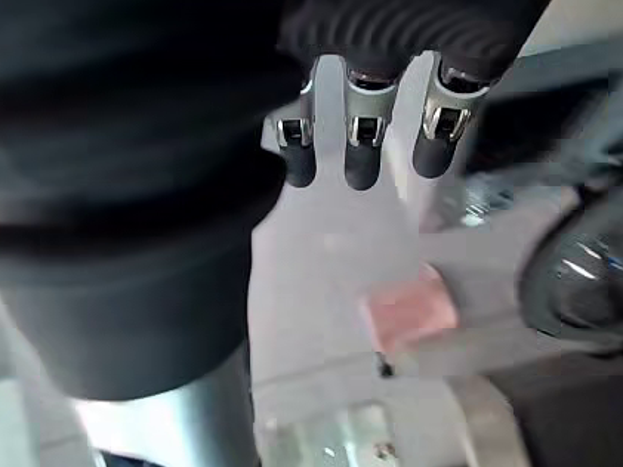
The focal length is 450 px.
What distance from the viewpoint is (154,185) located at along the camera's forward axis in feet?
0.189

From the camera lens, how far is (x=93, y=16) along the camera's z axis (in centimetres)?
4.0

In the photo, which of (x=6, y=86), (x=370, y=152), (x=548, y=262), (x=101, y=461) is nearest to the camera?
(x=6, y=86)

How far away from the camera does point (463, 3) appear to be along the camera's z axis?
0.218ft

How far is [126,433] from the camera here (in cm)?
7.7

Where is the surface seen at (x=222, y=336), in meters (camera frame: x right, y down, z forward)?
(-0.015, 0.017, 0.078)

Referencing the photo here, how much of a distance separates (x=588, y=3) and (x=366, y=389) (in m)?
1.626

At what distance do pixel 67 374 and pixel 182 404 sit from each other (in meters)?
0.020

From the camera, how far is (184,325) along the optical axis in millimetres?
70

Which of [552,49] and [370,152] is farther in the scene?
[552,49]

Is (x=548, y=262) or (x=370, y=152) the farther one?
(x=548, y=262)

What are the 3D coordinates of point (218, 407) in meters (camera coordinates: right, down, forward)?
(-0.016, 0.030, 0.078)

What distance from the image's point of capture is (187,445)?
0.076 m

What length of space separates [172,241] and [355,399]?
1751mm

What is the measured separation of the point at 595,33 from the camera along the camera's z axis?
0.226 meters

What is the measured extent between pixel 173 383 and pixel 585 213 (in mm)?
759

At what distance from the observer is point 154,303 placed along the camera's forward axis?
67 millimetres

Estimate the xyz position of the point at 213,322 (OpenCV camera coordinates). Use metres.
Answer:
(-0.015, 0.014, 0.074)

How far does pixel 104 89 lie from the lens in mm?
47

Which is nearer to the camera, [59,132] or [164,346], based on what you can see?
[59,132]

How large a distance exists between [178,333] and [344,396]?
5.704ft

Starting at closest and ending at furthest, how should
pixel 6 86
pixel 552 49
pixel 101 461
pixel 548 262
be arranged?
pixel 6 86 < pixel 101 461 < pixel 552 49 < pixel 548 262

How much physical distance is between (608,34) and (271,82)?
25.5 cm
